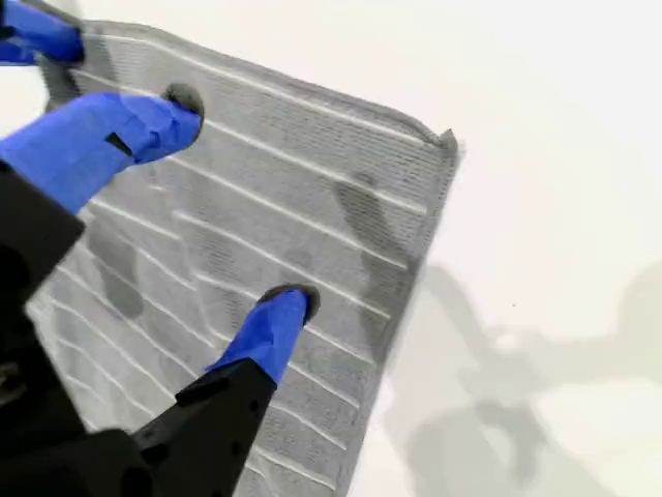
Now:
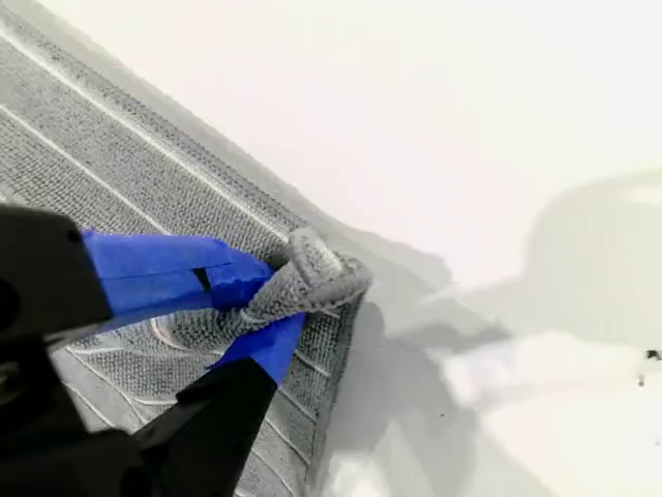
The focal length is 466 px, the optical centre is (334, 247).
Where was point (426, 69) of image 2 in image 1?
out of view
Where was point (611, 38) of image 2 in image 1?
out of view
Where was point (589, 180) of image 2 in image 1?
out of view
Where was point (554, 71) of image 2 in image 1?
out of view
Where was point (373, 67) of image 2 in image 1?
out of view
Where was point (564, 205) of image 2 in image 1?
out of view
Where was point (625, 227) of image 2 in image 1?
out of view
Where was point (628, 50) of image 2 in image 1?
out of view
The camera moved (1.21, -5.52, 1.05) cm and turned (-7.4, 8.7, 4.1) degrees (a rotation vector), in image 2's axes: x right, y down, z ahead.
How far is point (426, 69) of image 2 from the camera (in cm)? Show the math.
Match in image 1: out of view, so can't triangulate
Depth ≈ 13.1 cm
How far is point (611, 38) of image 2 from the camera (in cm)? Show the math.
Match in image 1: out of view, so can't triangulate
Depth ≈ 11.5 cm
